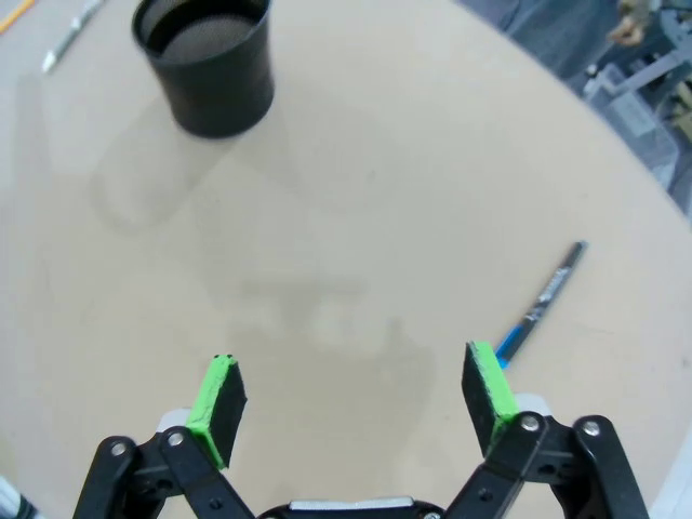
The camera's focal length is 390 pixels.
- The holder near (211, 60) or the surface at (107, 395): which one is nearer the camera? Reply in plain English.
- The closer one is the holder near (211, 60).
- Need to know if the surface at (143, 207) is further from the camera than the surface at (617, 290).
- No.
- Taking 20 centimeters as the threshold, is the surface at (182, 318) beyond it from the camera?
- Yes.
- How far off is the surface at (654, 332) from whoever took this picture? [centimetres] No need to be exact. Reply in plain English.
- About 31 centimeters.
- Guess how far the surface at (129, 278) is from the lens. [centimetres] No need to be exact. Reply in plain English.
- Roughly 25 centimeters from the viewpoint.
